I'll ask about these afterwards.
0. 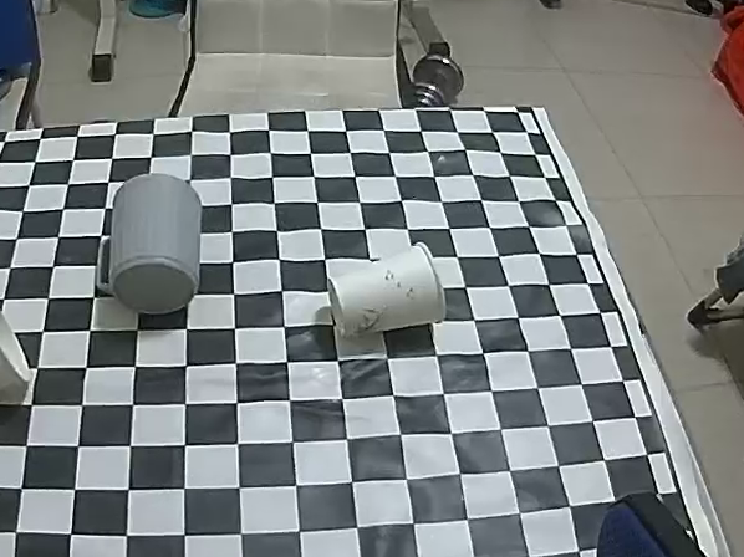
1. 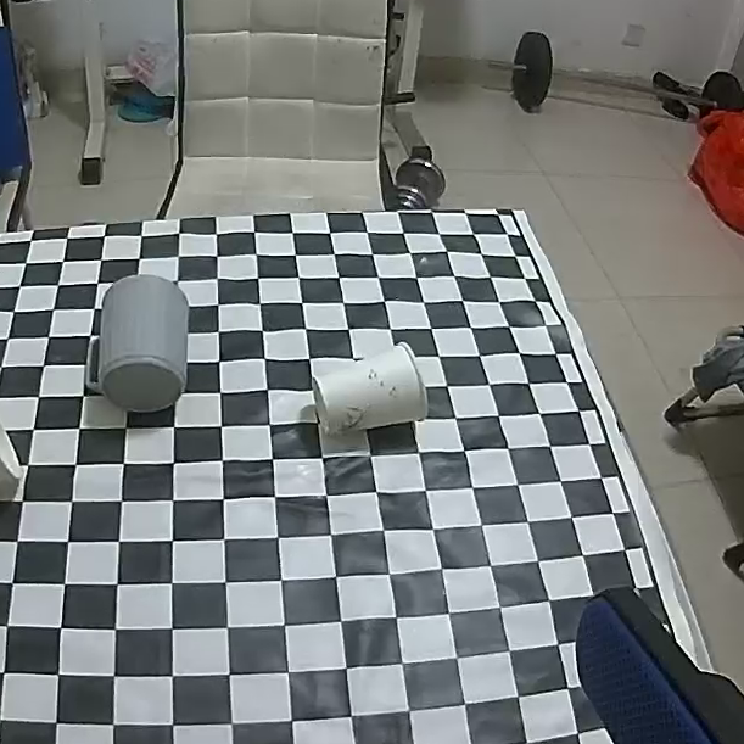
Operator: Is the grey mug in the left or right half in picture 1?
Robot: left
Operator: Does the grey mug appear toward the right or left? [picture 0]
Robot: left
